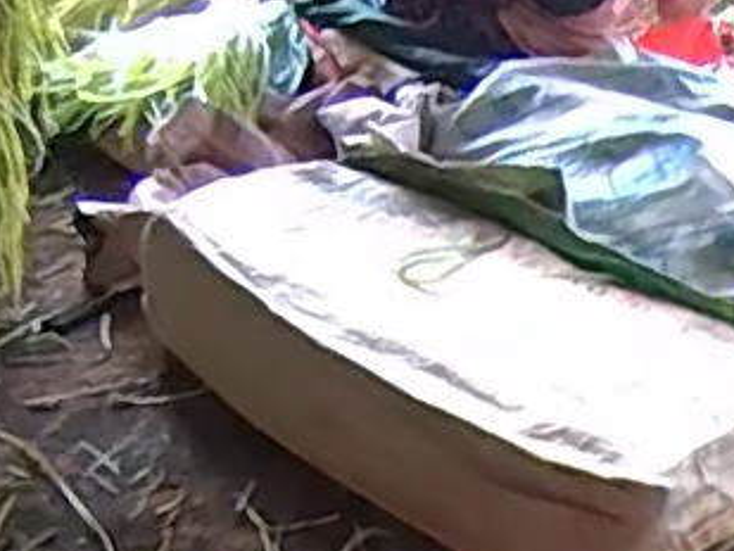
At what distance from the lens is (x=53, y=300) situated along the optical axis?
63.70 inches

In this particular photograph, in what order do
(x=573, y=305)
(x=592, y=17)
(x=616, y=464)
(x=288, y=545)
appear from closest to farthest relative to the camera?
(x=616, y=464) < (x=288, y=545) < (x=573, y=305) < (x=592, y=17)

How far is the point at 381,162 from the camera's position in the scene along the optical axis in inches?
63.85

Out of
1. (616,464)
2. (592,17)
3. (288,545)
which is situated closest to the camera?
(616,464)

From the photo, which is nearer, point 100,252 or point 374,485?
point 374,485

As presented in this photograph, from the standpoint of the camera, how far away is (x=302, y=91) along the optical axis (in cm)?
202.0

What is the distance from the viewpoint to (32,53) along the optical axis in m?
1.79

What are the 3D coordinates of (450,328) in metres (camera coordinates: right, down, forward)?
(0.082, 0.053, 1.319)

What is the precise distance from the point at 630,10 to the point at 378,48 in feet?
1.30

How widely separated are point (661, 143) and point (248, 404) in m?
0.62

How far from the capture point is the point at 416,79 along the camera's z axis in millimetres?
1881

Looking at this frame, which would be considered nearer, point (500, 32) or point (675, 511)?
point (675, 511)

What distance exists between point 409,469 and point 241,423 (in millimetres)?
233

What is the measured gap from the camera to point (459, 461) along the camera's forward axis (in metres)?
1.19

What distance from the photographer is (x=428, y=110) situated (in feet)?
5.95

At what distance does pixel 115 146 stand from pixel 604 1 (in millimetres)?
750

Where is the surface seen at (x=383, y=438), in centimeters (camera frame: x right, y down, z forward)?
(1.6, 15.3, 125.2)

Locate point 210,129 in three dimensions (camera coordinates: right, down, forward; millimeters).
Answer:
(-200, -187, 1709)

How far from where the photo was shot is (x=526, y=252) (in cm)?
147.5

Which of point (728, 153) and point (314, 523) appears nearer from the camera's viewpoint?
point (314, 523)

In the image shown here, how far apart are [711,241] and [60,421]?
75.0cm

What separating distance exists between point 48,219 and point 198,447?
21.88 inches

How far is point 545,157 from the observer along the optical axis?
168.0cm
